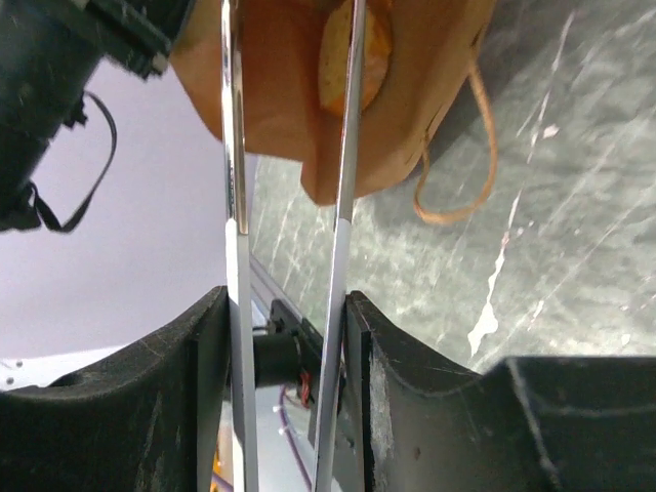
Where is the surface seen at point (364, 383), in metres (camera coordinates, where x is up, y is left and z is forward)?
(-0.026, -0.007, 0.085)

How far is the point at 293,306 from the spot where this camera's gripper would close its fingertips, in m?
0.44

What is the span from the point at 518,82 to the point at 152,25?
21.6 cm

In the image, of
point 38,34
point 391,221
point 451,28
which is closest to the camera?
point 38,34

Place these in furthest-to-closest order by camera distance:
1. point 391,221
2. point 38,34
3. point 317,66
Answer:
1. point 391,221
2. point 317,66
3. point 38,34

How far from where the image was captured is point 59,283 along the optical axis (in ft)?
2.16

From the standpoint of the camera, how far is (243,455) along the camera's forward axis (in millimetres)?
123

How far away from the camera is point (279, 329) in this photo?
59.2 centimetres

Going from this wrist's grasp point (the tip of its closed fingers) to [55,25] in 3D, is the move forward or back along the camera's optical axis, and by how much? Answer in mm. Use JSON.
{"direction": "forward", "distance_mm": 48}

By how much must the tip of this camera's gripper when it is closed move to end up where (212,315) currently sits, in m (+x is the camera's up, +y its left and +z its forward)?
(0.000, 0.017, -0.032)

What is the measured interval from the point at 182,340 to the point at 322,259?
415 mm

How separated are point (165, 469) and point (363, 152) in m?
0.33

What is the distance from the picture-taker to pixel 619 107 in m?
0.23

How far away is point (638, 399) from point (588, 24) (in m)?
0.27

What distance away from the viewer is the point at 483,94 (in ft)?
0.96

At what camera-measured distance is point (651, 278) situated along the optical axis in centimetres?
21.4

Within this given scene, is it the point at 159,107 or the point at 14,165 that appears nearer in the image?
the point at 14,165

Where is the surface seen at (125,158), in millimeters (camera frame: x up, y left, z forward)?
(131, 302, 646)

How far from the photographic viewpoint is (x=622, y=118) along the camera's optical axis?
0.739 ft

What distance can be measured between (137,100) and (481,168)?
52.2cm

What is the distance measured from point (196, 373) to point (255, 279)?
63.0 centimetres

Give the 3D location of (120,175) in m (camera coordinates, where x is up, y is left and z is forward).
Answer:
(0.105, 0.312, 0.650)

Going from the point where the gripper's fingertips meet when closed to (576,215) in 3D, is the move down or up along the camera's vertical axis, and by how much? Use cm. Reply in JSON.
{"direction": "up", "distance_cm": 3.4}

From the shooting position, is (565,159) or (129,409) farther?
(565,159)

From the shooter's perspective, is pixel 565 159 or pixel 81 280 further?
pixel 81 280

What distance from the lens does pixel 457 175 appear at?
32.4 centimetres

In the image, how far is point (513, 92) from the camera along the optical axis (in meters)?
0.28
